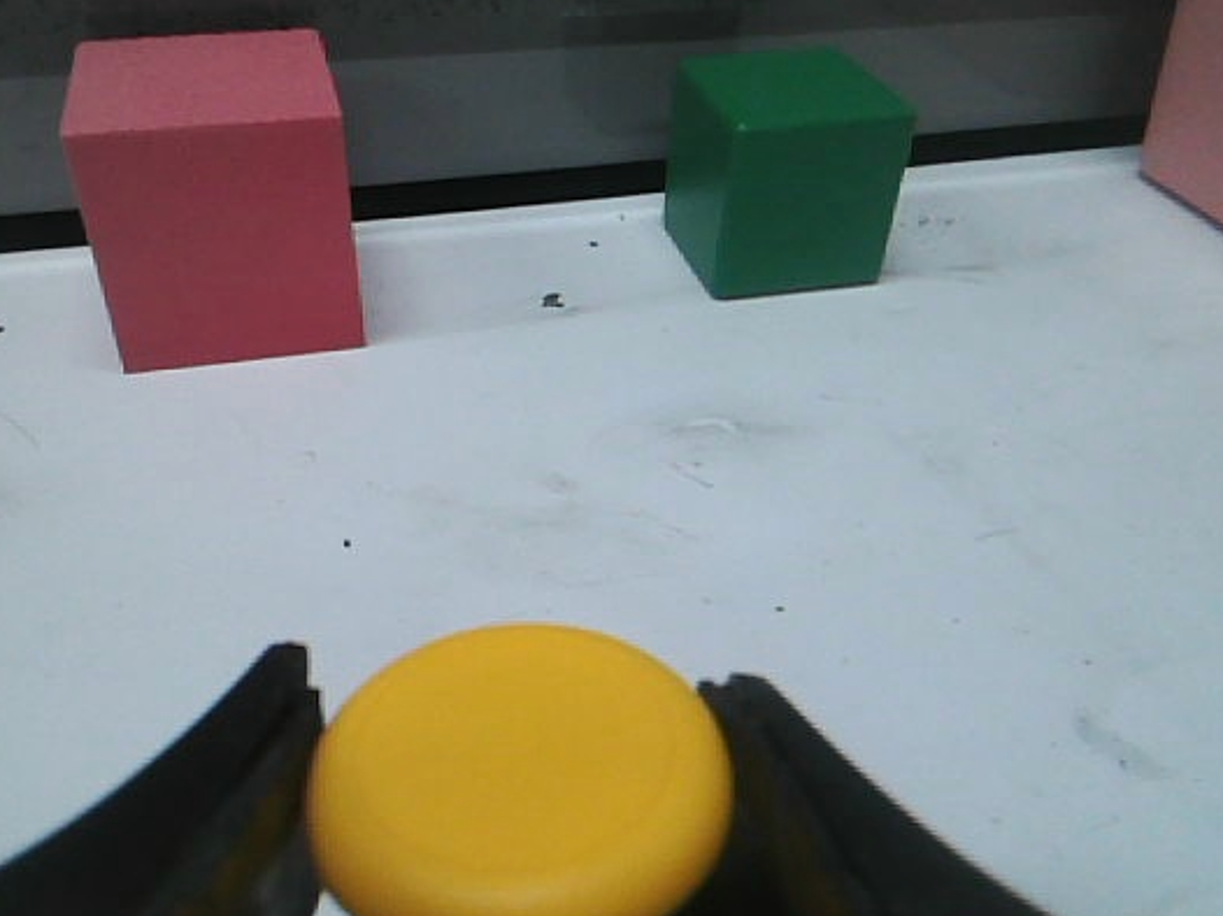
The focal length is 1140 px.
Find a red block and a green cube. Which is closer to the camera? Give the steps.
Red block: pixel (205, 147), depth ~ 25.2 cm
Green cube: pixel (789, 154), depth ~ 28.9 cm
Depths: 25.2 < 28.9
Answer: red block
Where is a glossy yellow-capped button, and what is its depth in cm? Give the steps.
Location: (519, 803)
Opposite edges: (308, 796), (731, 796)
Size in pixels = 731 - 308 = 423 px
Actual size ~ 3.7 cm
Depth = focal length * actual size / size in pixels = 1140 * 3.7 / 423 = 10.0 cm
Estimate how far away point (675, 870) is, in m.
0.092
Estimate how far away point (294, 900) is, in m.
0.105
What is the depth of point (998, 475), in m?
0.254
